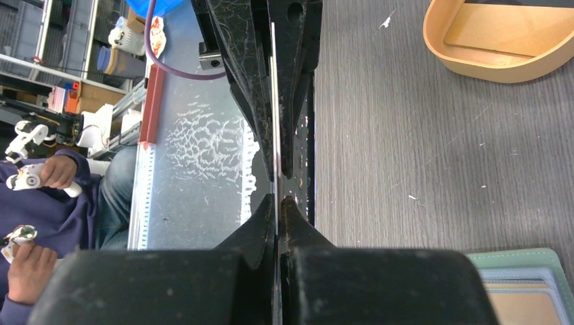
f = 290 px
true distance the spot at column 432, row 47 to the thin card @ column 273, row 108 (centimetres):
17.2
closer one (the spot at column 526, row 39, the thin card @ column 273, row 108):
thin card @ column 273, row 108
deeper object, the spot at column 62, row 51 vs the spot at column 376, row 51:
spot at column 62, row 51
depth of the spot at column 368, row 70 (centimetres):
32.4
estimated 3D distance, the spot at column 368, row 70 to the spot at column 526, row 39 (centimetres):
13.7
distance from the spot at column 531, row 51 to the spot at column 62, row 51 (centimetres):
405.0
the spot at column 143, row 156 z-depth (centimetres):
74.0
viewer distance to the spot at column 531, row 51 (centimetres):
21.8
